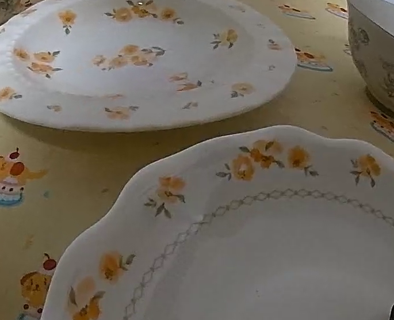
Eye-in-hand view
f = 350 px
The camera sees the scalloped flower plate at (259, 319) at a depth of 12.6 centimeters.
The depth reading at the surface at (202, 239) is 13.5 centimeters.
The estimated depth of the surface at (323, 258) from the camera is 14.6 centimeters.
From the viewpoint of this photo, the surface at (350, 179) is 15.6 centimeters away.
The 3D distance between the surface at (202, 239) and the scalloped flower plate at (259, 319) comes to 3.9 centimeters.
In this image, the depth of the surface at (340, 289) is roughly 13.9 centimeters.
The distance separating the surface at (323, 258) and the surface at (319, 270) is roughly 0.6 centimeters.
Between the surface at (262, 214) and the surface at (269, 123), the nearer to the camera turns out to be the surface at (262, 214).
